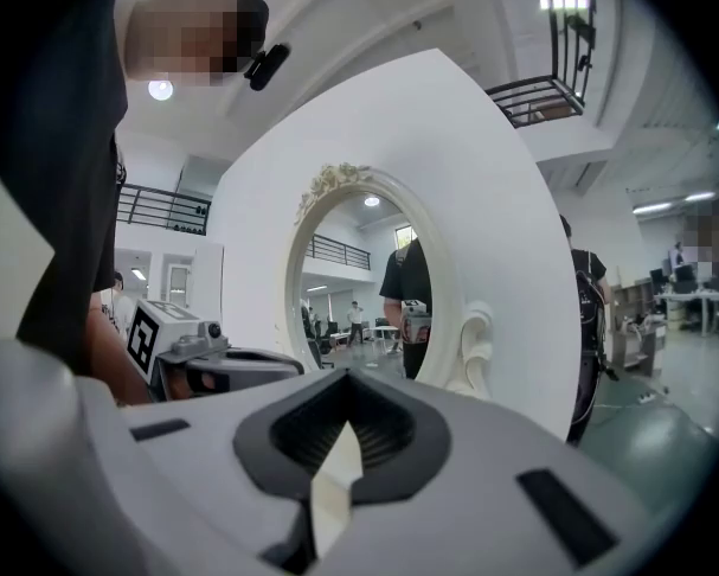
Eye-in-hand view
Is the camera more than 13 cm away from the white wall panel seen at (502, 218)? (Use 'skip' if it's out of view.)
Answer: yes
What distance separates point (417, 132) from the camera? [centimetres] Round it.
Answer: approximately 33 cm
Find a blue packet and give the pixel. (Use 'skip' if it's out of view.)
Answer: skip
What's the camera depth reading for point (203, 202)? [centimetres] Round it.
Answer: approximately 273 cm
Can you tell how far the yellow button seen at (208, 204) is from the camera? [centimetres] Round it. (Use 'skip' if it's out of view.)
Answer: skip
